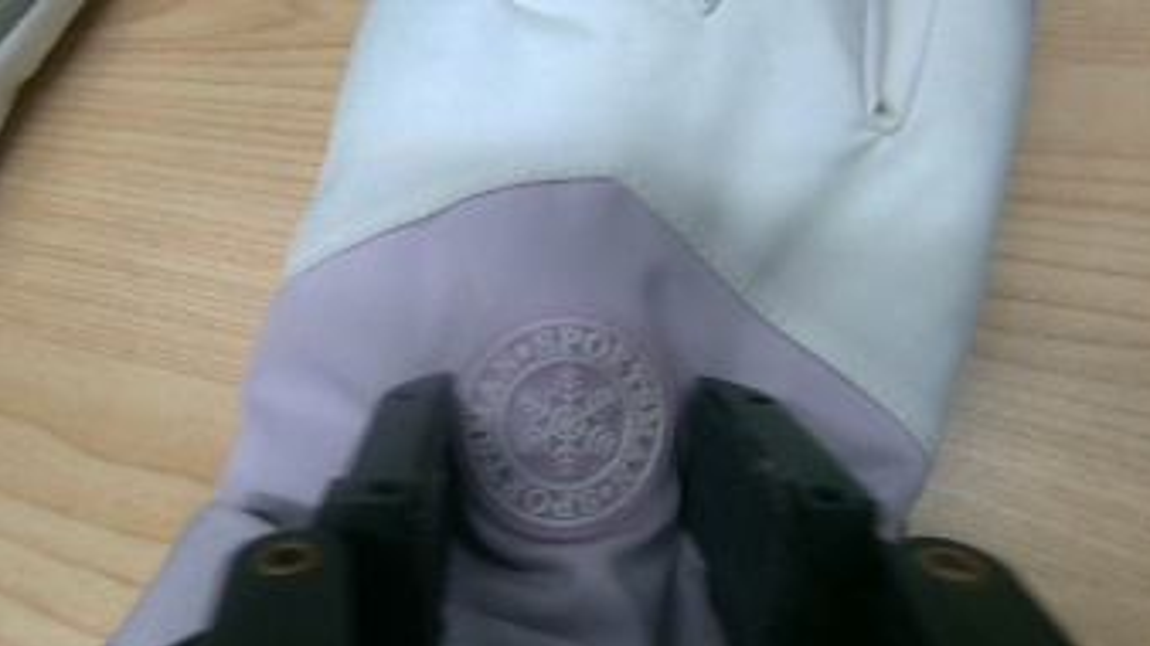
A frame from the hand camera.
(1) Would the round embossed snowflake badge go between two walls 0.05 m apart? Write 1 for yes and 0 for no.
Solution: 1
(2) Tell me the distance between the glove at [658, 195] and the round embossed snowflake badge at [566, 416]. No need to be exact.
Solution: Best guess: 0.03 m.
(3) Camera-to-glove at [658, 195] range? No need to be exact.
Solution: 0.09 m, roughly.
